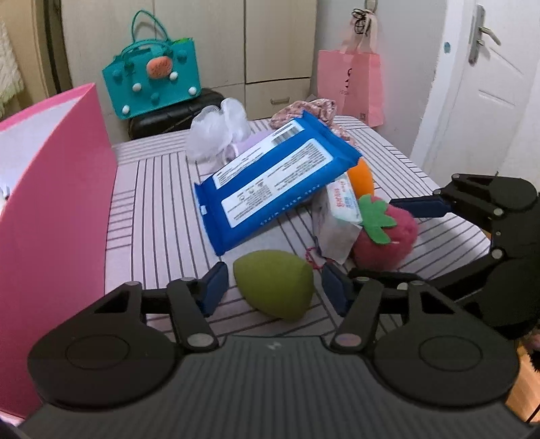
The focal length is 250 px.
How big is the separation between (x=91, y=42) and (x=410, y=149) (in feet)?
3.79

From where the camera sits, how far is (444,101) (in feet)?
1.96

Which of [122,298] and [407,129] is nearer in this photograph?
[122,298]

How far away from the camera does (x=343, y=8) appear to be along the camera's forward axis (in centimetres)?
75.1

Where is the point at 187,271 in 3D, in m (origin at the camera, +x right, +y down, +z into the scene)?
(-0.061, 0.046, 0.172)

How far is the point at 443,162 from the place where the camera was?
31.52 inches

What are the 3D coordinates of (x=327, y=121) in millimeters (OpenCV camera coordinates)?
(62, -98, 268)

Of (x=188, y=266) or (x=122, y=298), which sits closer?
(x=122, y=298)

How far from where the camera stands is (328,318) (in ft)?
0.49

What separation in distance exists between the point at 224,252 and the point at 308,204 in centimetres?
9.1

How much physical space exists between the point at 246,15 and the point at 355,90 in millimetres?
521

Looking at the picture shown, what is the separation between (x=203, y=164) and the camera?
0.27 meters

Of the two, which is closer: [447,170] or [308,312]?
[308,312]

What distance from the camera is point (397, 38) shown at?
0.59m

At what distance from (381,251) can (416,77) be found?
0.70 metres

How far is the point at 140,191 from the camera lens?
0.23 m

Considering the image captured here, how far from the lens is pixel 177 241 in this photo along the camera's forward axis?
0.625 feet

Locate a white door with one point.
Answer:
(489,84)
